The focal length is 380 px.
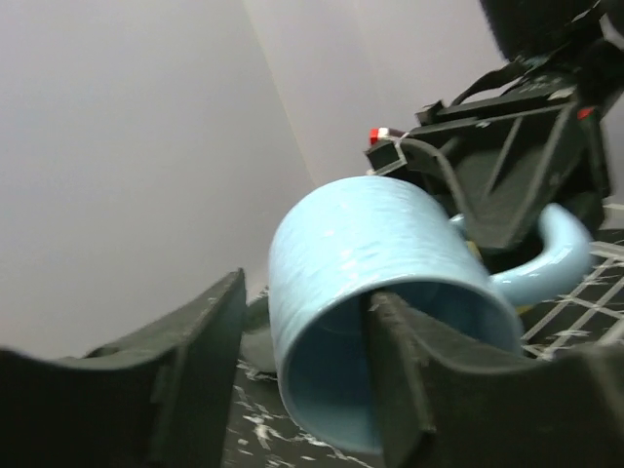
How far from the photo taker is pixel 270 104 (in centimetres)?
82.2

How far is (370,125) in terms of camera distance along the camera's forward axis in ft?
2.391

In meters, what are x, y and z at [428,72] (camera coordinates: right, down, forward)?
(0.200, -0.266, 0.616)

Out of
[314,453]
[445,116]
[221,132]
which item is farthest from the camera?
[221,132]

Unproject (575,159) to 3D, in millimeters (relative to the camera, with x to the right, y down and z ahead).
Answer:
(122, -35, 170)

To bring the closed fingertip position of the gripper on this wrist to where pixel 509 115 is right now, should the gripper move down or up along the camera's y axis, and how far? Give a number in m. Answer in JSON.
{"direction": "up", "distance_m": 0.080}

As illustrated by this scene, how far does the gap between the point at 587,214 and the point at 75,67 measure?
642mm

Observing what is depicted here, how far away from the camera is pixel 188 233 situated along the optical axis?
26.47 inches

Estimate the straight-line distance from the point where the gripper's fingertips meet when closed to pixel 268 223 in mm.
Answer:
666

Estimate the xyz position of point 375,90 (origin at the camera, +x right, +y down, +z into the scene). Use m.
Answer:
(0.128, -0.263, 0.686)

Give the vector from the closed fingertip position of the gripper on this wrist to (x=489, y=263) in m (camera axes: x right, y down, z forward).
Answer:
(0.079, -0.008, 0.009)

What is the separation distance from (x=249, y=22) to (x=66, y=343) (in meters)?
0.676

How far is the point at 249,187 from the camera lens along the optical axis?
30.50 inches

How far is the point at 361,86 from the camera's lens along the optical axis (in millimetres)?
700

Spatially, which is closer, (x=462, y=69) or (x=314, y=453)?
(x=314, y=453)

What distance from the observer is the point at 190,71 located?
686 mm

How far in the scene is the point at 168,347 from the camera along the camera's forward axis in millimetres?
79

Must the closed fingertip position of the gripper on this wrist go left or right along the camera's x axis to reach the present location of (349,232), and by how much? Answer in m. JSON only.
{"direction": "right", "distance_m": 0.019}

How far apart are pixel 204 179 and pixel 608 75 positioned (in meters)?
0.596

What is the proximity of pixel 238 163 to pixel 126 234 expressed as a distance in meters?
0.262

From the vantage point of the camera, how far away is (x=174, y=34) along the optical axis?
663mm

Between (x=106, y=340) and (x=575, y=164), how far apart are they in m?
0.601

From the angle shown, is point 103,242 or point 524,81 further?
point 103,242

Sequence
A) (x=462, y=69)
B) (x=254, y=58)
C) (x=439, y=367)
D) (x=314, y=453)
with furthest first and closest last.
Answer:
1. (x=254, y=58)
2. (x=462, y=69)
3. (x=314, y=453)
4. (x=439, y=367)

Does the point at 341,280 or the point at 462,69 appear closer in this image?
the point at 341,280

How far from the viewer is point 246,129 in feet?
2.540

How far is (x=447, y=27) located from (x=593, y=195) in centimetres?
48.9
